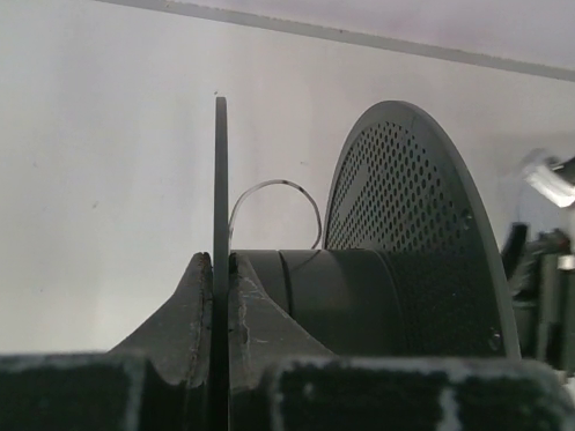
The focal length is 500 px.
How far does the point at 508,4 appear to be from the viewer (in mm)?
616

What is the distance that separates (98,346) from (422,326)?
337mm

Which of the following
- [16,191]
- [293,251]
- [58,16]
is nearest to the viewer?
[293,251]

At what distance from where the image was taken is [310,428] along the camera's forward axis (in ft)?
0.105

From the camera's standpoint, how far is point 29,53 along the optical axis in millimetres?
496

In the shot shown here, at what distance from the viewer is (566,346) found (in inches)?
13.18

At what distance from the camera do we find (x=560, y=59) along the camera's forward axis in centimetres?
71.1

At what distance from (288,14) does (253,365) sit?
61.3 cm

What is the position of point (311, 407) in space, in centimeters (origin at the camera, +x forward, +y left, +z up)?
(3.3, -0.1, -1.2)

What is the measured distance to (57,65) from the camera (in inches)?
19.73

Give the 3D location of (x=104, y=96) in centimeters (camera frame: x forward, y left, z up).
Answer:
(50.3, 19.3, 12.6)

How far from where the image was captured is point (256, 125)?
21.38 inches

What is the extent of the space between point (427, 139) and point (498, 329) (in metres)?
0.063

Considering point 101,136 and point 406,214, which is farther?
point 101,136

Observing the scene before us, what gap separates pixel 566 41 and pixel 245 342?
73.9cm

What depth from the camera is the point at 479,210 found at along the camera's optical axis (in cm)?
13.6

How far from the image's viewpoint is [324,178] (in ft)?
1.777

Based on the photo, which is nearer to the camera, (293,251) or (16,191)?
(293,251)

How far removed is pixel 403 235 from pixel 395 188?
0.017 m

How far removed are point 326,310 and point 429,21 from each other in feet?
1.849

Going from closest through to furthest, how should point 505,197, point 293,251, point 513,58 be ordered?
1. point 293,251
2. point 505,197
3. point 513,58

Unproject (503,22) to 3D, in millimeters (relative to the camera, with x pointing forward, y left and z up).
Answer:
(645, -266, 240)
